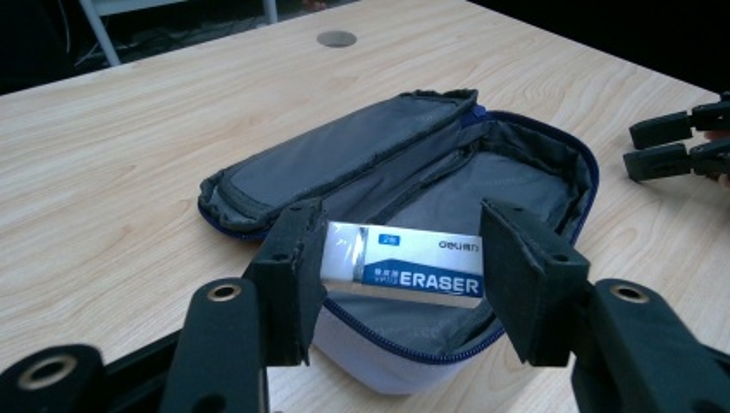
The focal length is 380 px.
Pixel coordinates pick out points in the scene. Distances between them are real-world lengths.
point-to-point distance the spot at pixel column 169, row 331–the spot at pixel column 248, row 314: 6.9 inches
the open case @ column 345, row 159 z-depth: 9.7 inches
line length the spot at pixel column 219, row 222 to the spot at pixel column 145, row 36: 79.1 inches
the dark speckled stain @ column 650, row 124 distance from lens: dark speckled stain not found
